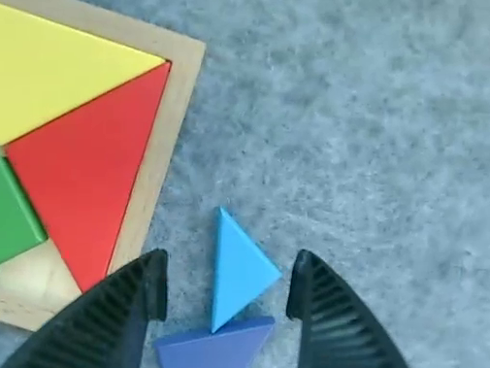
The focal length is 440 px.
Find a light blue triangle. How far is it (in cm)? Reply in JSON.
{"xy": [245, 272], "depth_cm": 16.7}
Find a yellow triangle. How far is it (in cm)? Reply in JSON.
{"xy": [28, 68], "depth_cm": 16.2}
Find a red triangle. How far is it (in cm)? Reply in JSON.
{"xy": [76, 165], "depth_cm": 16.4}
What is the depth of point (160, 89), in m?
0.164
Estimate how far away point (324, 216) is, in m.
0.175
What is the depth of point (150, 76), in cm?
16.4
